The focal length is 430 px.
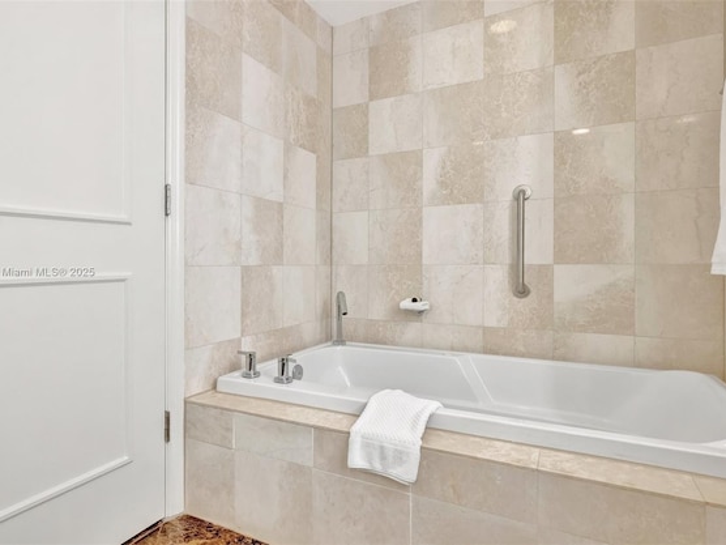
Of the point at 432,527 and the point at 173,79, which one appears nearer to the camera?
the point at 432,527

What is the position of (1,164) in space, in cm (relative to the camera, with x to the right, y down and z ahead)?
(-95, -29, 110)

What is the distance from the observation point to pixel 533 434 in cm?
122

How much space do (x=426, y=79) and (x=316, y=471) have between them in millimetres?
2052

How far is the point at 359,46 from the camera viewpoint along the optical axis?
2583 mm

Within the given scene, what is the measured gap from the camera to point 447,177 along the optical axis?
2.36 metres

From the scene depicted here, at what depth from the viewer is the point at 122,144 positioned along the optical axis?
1420 millimetres

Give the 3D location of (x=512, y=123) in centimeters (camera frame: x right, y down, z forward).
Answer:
(75, -75, 220)

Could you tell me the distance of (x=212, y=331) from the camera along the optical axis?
1.76 metres

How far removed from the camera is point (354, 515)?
1.31m

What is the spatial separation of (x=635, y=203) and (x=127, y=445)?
2277 millimetres

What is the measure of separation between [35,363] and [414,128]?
2041mm

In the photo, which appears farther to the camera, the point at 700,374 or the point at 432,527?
the point at 700,374

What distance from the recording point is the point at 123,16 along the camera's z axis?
1411 mm

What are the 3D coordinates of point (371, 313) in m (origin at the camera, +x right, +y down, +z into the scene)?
(0.05, 0.24, 2.57)

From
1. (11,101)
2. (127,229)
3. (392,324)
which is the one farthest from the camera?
(392,324)

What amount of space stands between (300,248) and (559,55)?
1.59 m

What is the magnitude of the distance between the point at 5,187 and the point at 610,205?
7.45 ft

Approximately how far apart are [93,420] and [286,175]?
4.60 ft

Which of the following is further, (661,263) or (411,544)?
(661,263)

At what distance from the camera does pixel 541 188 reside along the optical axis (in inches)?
84.8

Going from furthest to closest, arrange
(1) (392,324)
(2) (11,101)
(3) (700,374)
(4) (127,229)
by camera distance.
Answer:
(1) (392,324)
(3) (700,374)
(4) (127,229)
(2) (11,101)

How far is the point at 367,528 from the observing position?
129 cm
